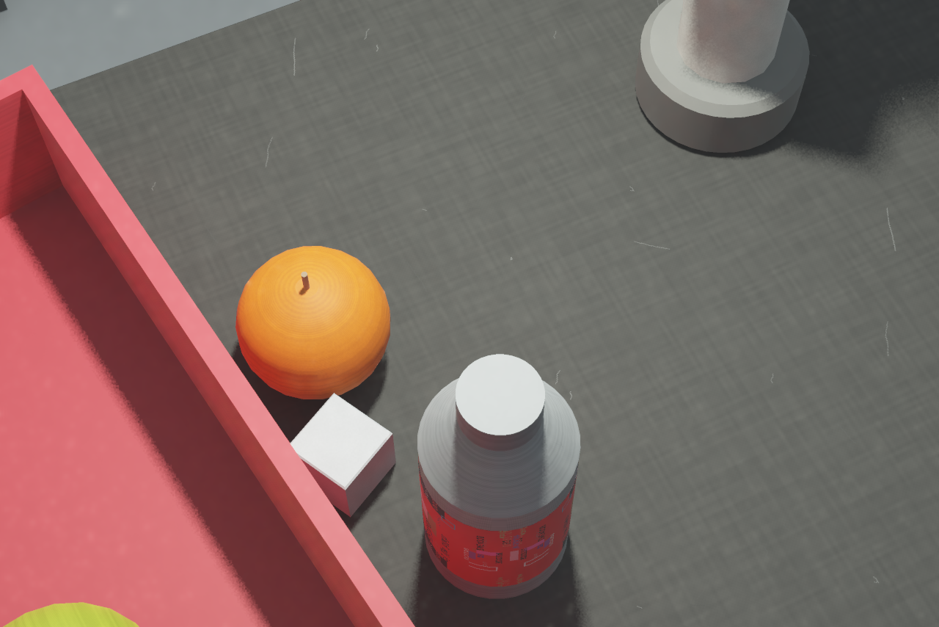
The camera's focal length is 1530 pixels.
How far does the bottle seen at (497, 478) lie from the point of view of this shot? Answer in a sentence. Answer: Its depth is about 52.3 centimetres.
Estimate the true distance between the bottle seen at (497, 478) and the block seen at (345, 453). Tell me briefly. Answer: 10.1 centimetres
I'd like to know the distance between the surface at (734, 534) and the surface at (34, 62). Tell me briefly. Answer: Estimated: 137.7 centimetres.
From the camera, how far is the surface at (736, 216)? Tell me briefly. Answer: About 69.3 centimetres from the camera.
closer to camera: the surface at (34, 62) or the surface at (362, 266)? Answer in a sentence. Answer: The surface at (362, 266) is nearer the lens.
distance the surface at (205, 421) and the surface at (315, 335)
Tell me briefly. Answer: Roughly 7.3 centimetres in a straight line.
